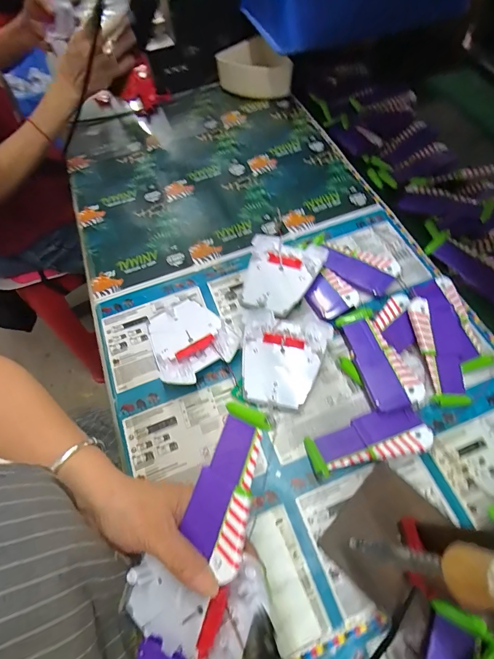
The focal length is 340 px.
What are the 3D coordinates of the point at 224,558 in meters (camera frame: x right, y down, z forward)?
(-0.016, 0.164, 0.245)

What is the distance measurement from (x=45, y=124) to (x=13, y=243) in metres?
0.25

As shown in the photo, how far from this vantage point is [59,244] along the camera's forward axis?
0.74m

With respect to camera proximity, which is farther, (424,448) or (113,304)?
(113,304)

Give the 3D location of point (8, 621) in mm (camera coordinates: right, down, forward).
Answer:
(-122, 150, 175)

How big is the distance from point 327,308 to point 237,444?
220 mm

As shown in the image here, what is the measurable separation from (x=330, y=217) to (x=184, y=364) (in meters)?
0.31

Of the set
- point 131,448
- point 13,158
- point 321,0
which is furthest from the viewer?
point 13,158

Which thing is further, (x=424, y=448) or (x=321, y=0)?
(x=321, y=0)

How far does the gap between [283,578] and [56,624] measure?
187 mm

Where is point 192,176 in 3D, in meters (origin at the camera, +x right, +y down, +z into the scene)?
(-0.090, -0.252, 0.564)

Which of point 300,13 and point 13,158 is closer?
point 300,13

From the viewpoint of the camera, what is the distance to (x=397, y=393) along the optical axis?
0.35 meters

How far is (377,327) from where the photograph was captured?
399mm

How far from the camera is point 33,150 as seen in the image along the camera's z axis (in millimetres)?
583

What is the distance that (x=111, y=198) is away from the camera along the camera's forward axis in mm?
547

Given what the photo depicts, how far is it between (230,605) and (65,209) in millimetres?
782

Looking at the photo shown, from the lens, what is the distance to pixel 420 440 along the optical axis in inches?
13.39

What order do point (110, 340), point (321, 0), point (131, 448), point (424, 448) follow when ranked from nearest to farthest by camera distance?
point (424, 448) < point (131, 448) < point (110, 340) < point (321, 0)

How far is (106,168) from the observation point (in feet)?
1.91

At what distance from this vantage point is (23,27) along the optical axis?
2.025 feet

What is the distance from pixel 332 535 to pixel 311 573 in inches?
1.45

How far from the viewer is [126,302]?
0.46m
